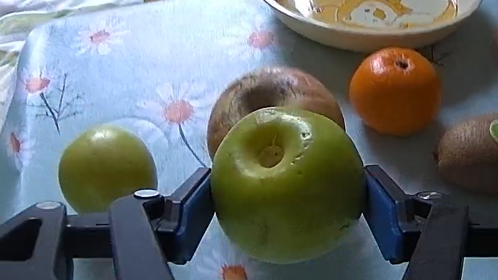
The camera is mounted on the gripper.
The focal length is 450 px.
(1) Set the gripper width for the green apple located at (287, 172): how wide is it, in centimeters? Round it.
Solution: 5 cm
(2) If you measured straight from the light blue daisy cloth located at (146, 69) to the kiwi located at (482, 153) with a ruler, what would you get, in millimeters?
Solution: 247 mm
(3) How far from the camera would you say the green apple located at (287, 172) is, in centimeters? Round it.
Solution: 12 cm
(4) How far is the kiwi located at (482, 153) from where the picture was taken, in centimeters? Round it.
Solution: 22 cm
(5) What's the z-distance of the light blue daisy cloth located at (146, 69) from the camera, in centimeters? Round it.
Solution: 34 cm
